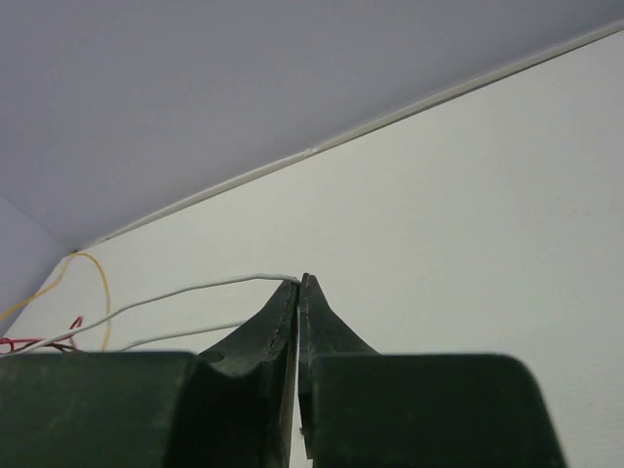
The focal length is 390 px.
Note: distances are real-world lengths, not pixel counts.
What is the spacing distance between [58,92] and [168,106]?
7.08 inches

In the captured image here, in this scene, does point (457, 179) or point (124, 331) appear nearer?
point (457, 179)

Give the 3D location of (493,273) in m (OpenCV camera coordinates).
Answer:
(0.149, 0.030, 0.318)

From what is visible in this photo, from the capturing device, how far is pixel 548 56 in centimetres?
52.5

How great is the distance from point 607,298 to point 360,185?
300 millimetres

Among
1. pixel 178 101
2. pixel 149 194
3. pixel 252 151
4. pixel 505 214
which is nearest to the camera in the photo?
pixel 505 214

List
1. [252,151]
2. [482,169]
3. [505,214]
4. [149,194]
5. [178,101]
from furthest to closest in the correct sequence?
[149,194] > [252,151] > [178,101] > [482,169] > [505,214]

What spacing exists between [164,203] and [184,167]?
0.354 feet

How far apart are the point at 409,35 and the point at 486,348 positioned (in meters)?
0.447

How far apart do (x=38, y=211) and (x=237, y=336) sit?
918 mm

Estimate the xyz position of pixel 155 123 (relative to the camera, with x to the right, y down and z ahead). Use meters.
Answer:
(-0.270, -0.194, 0.654)

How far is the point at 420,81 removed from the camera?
0.582 metres

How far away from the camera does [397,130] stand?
1.840 ft

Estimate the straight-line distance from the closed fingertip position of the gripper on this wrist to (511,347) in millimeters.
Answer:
197

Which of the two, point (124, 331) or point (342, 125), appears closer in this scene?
point (124, 331)

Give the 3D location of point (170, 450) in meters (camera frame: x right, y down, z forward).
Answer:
(-0.011, 0.017, 0.029)

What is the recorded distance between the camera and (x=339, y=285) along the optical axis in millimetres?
393

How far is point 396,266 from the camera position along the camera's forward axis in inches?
14.75

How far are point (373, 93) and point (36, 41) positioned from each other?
0.513 m

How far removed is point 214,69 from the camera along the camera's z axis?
1.922ft

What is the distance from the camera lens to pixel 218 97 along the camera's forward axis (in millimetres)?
618

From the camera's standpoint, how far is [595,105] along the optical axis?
1.321 ft

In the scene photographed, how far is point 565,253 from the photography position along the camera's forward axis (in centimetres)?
30.1

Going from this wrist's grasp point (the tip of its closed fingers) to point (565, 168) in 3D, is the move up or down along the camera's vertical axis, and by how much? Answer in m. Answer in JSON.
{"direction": "up", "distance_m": 0.084}

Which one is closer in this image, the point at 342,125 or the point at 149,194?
the point at 342,125

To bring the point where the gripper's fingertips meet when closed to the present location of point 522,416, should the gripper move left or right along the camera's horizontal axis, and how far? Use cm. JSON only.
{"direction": "right", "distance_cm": 2.2}

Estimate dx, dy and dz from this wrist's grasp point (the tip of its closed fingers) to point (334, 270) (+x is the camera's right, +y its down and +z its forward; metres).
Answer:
(0.027, 0.017, 0.263)
